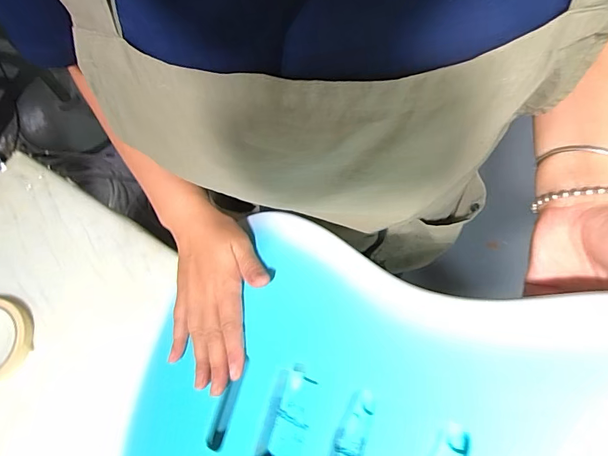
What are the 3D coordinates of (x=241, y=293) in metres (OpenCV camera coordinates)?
(-0.056, 0.058, 0.347)

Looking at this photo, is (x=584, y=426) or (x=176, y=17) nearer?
(x=176, y=17)

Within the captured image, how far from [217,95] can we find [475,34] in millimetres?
109

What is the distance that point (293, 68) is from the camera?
16.2 cm

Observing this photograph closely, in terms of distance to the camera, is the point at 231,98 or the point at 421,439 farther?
the point at 421,439

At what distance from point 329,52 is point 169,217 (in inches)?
10.04

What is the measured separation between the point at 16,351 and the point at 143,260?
15.7 cm

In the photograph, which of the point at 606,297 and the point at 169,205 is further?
the point at 169,205

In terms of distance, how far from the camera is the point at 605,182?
0.25 metres

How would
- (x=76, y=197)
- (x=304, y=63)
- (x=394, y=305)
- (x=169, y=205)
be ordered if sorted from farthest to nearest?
(x=76, y=197) > (x=169, y=205) > (x=394, y=305) > (x=304, y=63)

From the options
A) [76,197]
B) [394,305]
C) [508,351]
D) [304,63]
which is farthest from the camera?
[76,197]

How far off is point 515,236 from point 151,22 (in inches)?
51.15

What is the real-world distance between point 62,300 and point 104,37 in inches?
14.05

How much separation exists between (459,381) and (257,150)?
197mm

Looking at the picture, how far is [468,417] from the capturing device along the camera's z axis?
24.7cm

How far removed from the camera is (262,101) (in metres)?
0.18

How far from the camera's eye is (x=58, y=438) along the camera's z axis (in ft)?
1.36

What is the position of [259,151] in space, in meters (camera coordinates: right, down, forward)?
(-0.023, -0.040, 0.202)

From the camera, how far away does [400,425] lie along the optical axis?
26.3cm

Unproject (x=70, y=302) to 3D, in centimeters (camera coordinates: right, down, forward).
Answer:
(-26.7, 8.5, 44.3)

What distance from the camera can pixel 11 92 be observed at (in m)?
1.24

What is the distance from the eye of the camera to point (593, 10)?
0.482 feet

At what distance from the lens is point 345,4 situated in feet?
0.47
